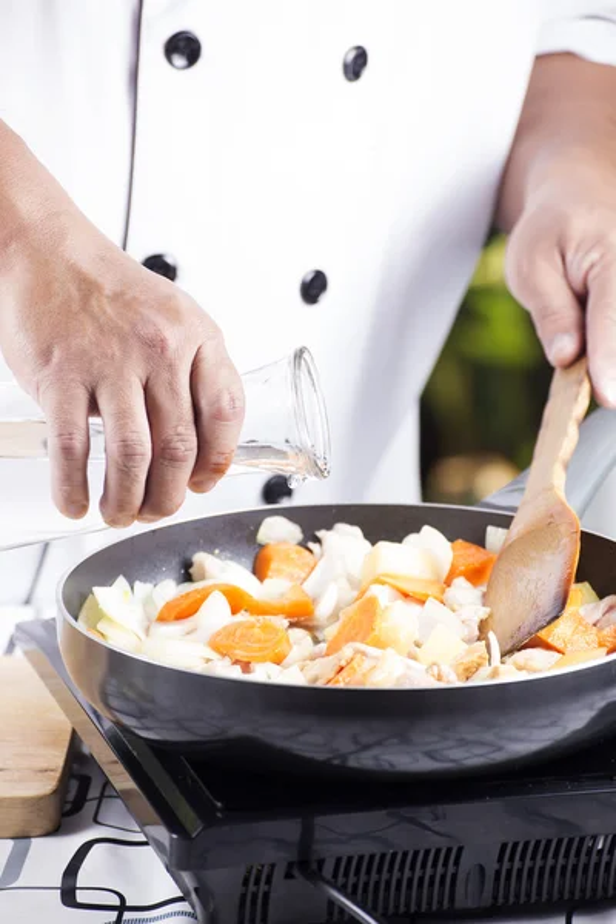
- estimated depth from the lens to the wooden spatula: 1.02 m
